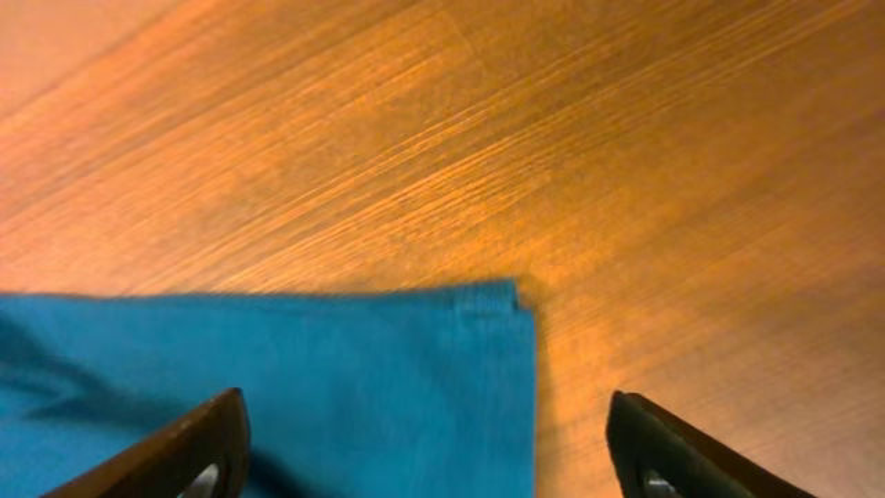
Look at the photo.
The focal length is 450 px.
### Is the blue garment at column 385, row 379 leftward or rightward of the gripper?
left

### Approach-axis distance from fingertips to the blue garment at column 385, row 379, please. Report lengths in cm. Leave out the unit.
10

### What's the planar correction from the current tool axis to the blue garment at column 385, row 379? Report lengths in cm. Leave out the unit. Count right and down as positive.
(-3, 8)

